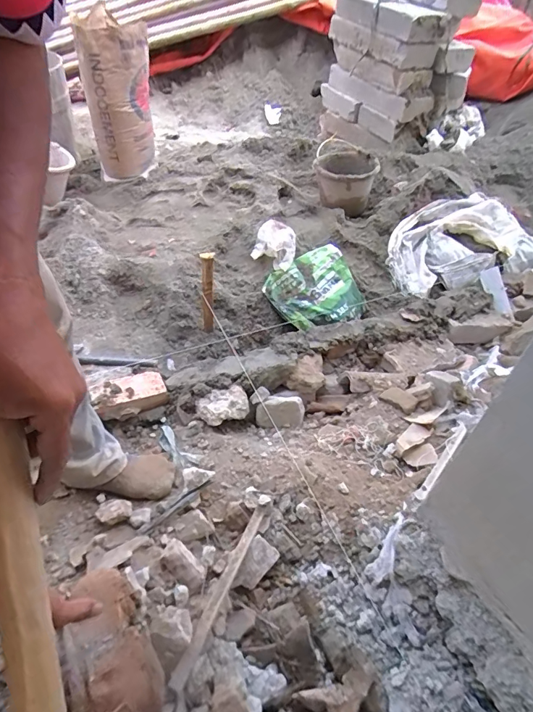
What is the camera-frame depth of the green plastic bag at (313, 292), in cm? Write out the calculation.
Edge pixels: (276, 311), (352, 274)
Real span parallel to the image plane: about 29.1 cm
Apparent span = sqrt((352 - 276)^2 + (311 - 274)^2) = 85 px
Focal length: about 420 px
Distance from the camera = focal length * real span / apparent span = 420 * 29.1 / 85 = 143.8 cm
